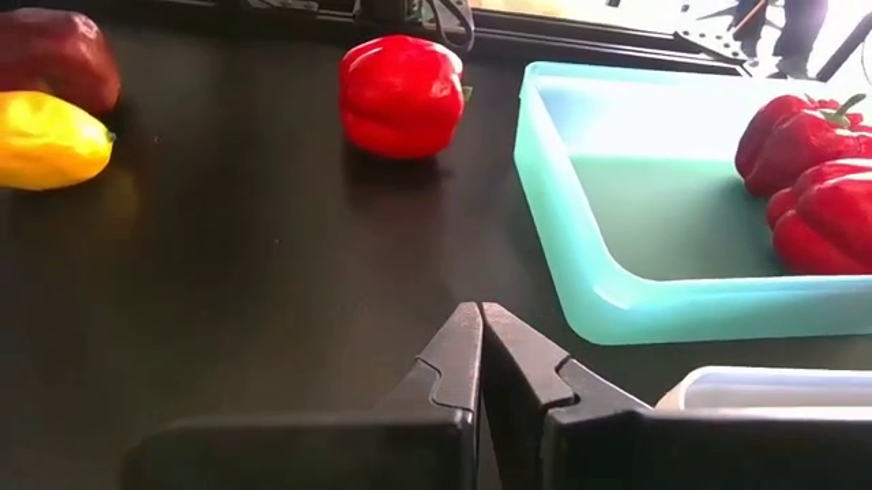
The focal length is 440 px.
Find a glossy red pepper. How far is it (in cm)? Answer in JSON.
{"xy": [401, 70], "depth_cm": 27.3}
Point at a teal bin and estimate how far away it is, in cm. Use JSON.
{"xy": [656, 236], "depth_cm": 30.0}
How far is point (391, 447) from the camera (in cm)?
3.4
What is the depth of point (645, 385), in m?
0.223
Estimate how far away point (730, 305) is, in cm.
20.3
